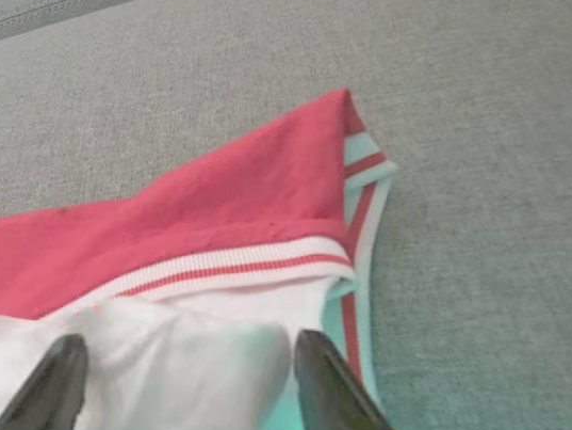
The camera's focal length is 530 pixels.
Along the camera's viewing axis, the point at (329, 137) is 158 mm out.
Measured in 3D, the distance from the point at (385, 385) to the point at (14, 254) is 122 mm.
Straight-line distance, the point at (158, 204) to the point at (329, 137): 52 mm.
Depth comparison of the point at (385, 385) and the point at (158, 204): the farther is the point at (158, 204).
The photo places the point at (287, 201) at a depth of 151 mm.
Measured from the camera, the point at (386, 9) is 268 mm away.
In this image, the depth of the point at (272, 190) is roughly 154 mm.
